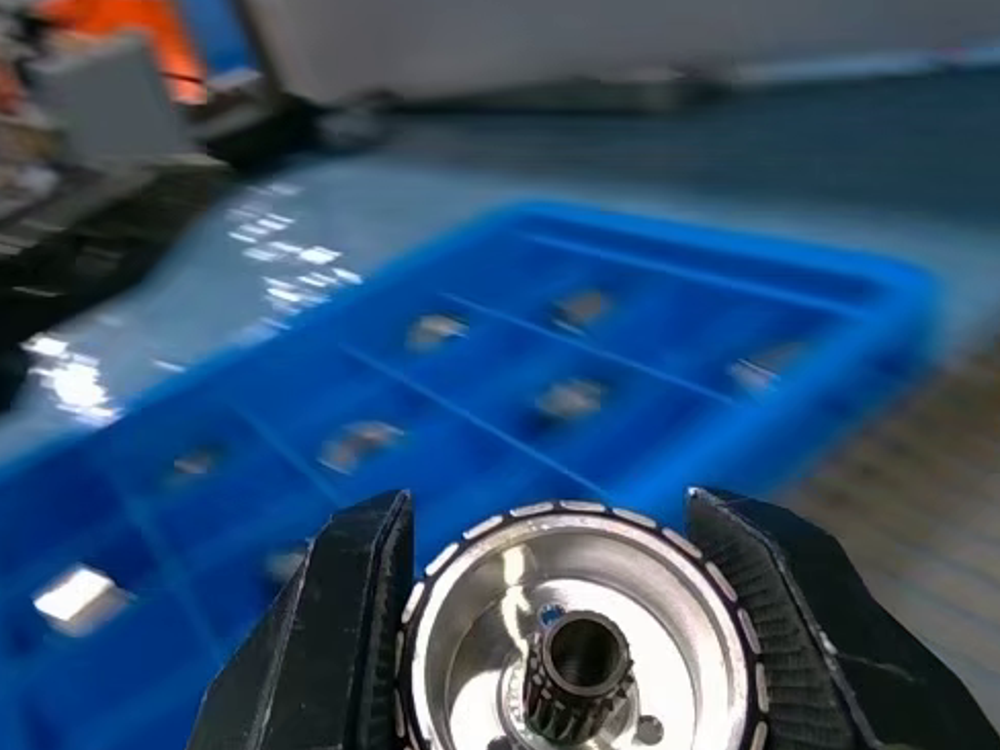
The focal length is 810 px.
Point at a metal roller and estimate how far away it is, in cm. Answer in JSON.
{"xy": [578, 693], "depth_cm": 7.1}
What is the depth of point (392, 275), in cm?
36.9
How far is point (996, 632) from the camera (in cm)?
20.3
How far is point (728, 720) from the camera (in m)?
0.074
